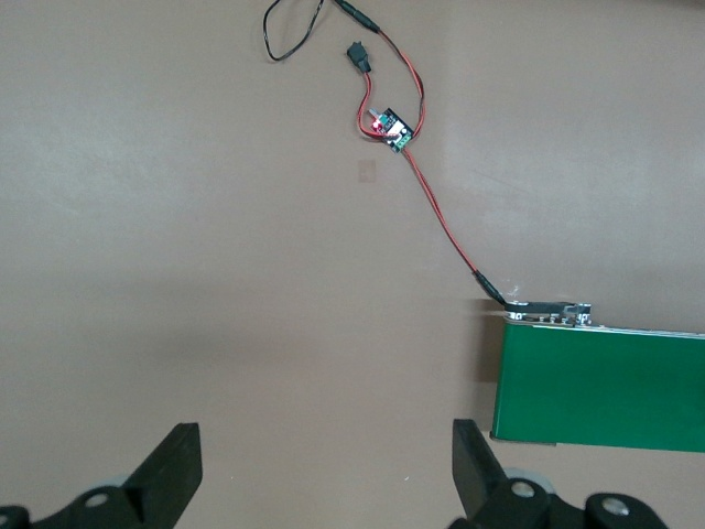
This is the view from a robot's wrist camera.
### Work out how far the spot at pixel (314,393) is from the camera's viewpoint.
~59.8 centimeters

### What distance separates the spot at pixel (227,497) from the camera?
~61.1 centimeters

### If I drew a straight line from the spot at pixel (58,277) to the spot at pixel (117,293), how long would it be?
~8.1 centimeters

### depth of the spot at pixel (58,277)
~57.4 centimeters

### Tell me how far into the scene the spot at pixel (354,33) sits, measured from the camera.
~55.0 centimeters

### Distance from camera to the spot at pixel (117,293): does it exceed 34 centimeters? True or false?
True

